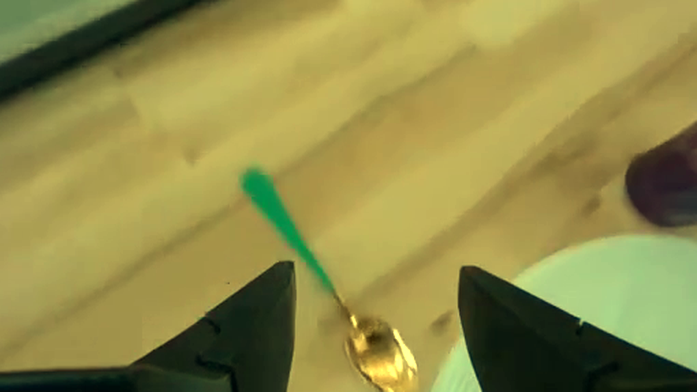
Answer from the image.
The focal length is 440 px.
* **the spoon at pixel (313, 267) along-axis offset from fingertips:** 16.0 centimeters.
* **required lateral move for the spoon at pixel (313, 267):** Left.
